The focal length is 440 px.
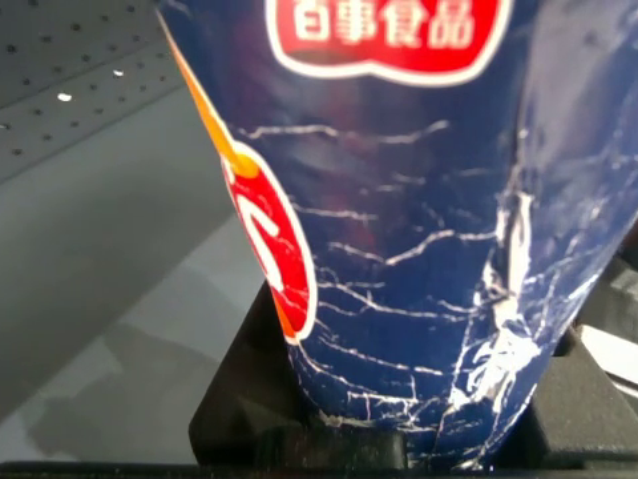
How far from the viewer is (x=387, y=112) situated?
39 mm

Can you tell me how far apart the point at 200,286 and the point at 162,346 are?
51 mm

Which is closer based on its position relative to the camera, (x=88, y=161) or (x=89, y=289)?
(x=89, y=289)

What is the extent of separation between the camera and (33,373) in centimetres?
27.1

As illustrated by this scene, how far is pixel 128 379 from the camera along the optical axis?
0.903ft

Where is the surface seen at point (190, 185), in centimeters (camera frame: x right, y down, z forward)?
(-11.0, -4.7, 39.2)

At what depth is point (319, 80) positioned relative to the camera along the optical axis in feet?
0.128

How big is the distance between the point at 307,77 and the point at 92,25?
387mm

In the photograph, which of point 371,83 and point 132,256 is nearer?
point 371,83

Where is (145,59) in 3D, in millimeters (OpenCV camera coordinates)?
(-156, -164, 413)

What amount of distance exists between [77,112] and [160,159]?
0.234ft

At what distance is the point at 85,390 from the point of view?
10.54 inches

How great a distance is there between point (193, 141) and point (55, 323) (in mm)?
205

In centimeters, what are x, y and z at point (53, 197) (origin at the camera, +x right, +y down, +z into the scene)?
(-20.3, -3.2, 35.6)

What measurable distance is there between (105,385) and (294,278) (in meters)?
0.260

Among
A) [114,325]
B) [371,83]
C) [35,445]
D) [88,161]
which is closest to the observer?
[371,83]

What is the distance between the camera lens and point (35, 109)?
34.9 centimetres

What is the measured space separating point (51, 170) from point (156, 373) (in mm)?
201

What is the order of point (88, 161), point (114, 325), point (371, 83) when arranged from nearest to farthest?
point (371, 83), point (114, 325), point (88, 161)

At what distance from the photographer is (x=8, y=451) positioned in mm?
243

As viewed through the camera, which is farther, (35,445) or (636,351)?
(636,351)

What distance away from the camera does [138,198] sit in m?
0.371

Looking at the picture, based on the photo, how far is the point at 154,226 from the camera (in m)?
0.356
